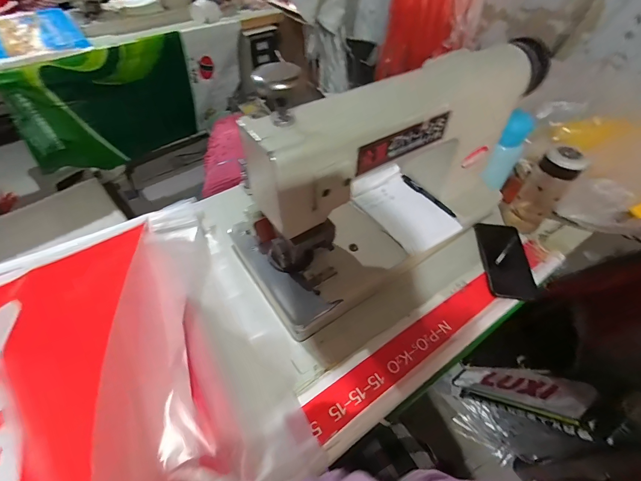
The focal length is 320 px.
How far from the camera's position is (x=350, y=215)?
0.599 meters

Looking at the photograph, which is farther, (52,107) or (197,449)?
(52,107)

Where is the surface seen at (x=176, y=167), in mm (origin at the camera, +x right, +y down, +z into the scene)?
(-742, -379, 1664)

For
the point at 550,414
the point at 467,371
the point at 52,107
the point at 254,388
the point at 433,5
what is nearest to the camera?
the point at 254,388

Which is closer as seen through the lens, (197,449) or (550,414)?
(197,449)

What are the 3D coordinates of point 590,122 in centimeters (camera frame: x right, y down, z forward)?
(53.3, -23.3, 63.6)

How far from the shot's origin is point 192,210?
64.8 centimetres

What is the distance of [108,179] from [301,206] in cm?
157.0

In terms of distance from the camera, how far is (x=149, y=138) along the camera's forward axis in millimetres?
1574

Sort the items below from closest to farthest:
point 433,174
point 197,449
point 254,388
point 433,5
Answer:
point 197,449
point 254,388
point 433,174
point 433,5

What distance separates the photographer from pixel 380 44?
105.9 cm

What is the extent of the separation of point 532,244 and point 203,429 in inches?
24.73

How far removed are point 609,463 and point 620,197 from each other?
57.8 cm

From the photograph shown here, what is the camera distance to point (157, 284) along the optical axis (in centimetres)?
42.5

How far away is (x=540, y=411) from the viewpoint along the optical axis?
31.85 inches

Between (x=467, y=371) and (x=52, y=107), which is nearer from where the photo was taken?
(x=467, y=371)

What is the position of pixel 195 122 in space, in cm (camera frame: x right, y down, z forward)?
(-60.7, -57.4, 156.6)

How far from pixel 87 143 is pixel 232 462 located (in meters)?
1.484

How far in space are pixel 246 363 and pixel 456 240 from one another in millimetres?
470

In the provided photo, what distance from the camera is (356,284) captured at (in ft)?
1.701

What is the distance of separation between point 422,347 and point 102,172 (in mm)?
1676

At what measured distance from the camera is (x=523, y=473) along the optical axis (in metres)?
0.914

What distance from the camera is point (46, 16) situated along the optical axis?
1279 millimetres
